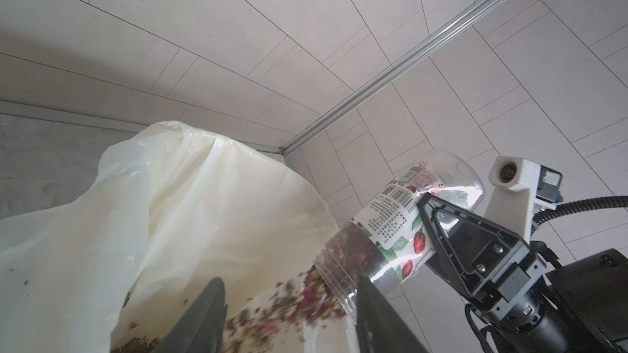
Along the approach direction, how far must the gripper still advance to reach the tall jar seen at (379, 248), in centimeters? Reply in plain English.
Counting only the direction the gripper points, the tall jar is ahead of the jaw tips by 10.6 centimeters.

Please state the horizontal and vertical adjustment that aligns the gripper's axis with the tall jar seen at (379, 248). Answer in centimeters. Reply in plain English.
The in-plane displacement from the gripper axis to the tall jar seen at (379, 248) amounts to 8.1 centimeters to the right and 10.3 centimeters down.

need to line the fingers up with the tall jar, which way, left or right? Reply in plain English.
Measured against the claw, the tall jar lies right.

